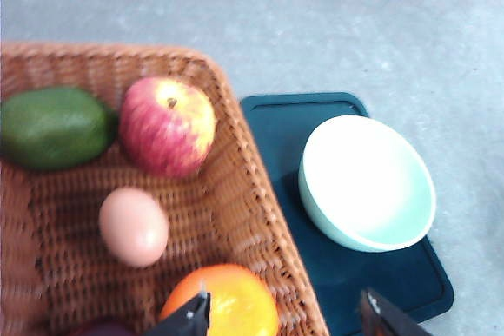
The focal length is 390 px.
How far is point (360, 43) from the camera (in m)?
0.549
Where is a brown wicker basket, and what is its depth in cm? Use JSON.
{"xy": [63, 281], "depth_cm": 27.5}
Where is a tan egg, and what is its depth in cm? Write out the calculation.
Position in the image: (134, 226)
Edges: (133, 188), (133, 266)
Apparent size = 266 - 188 = 78 px
Actual size ≈ 5.6 cm
Distance from the camera = focal length × actual size / apparent size = 390 × 5.6 / 78 = 28.0 cm
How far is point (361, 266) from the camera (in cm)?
39.0
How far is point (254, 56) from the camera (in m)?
0.459
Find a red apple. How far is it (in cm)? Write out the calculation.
Position in the image: (167, 116)
Edges: (160, 175), (172, 79)
Apparent size = √((172 - 160)² + (175 - 79)²) = 97 px
Actual size ≈ 7.6 cm
Distance from the camera = focal length × actual size / apparent size = 390 × 7.6 / 97 = 30.6 cm
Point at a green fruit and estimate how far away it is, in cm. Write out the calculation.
Position in the image: (56, 128)
Edges: (58, 87), (58, 168)
Apparent size = 168 - 87 = 81 px
Actual size ≈ 5.7 cm
Distance from the camera = focal length × actual size / apparent size = 390 × 5.7 / 81 = 27.4 cm
